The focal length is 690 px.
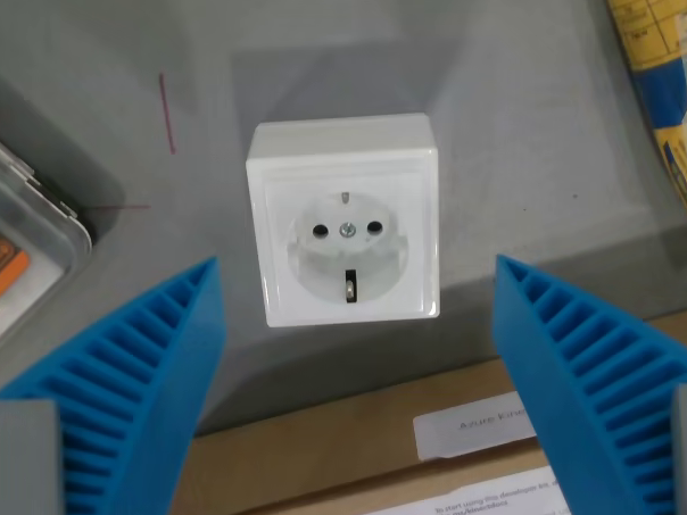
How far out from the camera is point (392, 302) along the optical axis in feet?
0.765

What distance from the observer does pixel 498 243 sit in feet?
0.916

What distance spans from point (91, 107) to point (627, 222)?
0.210 meters

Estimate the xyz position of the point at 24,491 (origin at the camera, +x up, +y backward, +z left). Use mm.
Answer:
(-28, -84, 39)

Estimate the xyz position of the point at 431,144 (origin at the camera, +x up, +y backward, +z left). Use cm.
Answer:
(3.6, -21.9, -2.8)

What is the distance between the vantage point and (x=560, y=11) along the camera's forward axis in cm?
24.2

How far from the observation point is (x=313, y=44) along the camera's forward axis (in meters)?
0.246

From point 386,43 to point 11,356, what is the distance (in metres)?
0.205

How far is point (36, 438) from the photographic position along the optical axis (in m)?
0.088

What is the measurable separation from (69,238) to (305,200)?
3.85 inches

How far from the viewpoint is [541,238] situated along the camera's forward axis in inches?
10.94

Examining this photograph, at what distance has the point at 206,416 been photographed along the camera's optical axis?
31.4cm

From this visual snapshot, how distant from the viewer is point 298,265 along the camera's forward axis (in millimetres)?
234

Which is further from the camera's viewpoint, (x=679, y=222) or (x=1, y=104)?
(x=679, y=222)

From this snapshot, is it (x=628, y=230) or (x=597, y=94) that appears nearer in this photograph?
(x=597, y=94)

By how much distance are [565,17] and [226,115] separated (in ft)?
0.412

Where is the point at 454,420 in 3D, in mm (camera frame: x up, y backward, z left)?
(-64, -268, -43)

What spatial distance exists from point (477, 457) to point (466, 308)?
6.7 cm

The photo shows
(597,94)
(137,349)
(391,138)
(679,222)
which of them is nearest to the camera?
(137,349)

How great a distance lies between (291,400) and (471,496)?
94 millimetres

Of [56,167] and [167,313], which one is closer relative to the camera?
[167,313]

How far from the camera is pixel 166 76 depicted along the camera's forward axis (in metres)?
0.251

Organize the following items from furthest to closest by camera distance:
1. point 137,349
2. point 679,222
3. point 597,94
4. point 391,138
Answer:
point 679,222
point 597,94
point 391,138
point 137,349
